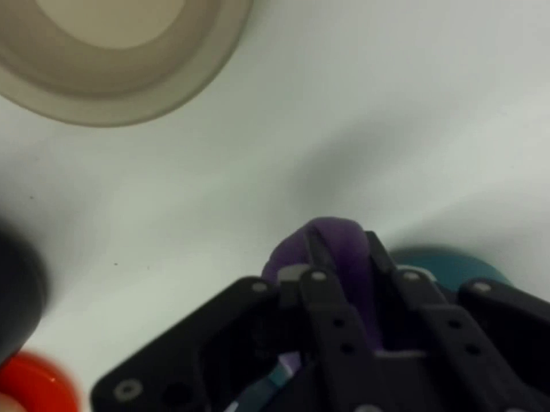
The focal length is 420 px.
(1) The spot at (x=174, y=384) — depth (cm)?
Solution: 8.6 centimetres
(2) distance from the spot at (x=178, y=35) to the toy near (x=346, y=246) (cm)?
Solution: 13.5 centimetres
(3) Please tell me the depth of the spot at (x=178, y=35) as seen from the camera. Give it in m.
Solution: 0.207 metres
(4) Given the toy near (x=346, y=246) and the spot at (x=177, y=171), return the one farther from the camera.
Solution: the spot at (x=177, y=171)
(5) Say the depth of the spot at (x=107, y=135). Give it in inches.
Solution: 9.4 inches
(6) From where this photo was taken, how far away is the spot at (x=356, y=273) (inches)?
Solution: 5.8 inches
